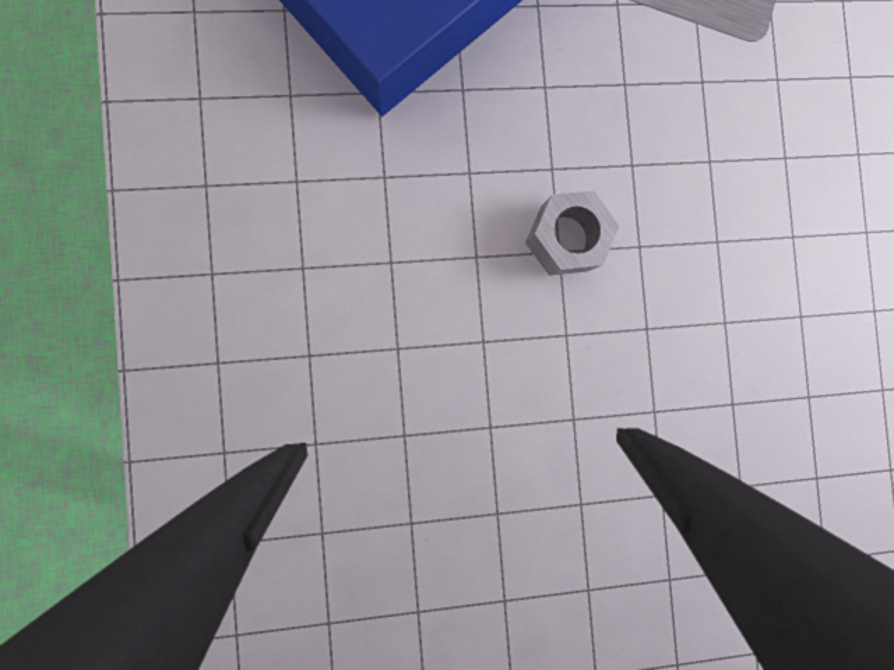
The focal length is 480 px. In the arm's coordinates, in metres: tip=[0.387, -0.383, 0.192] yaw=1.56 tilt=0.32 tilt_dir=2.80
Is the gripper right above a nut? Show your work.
Nut: pixel (591, 225)
Going straight down, the gripper lands at: (435, 399)
Offset right in the image ≈ 0.086 m
Offset up in the image ≈ 0.089 m
Image right, in the arm's axes = (cos(yaw), sin(yaw)) = (cos(1.56), sin(1.56)) = (0.011, 1.000)
Image up, in the arm's axes = (-sin(yaw), cos(yaw)) = (-1.000, 0.011)
Move = offset right × image right + offset up × image up = 0.086 × (0.011, 1.000) + 0.089 × (-1.000, 0.011) = (-0.088, 0.087) m
Goal = tip + move = (0.387, -0.383) + (-0.088, 0.087) = (0.299, -0.296) m
Distance to move = √((-0.088)² + 0.087²) = 0.124 m
Lined up (within 0.02 m)? 0.124 ≥ 0.02, so no
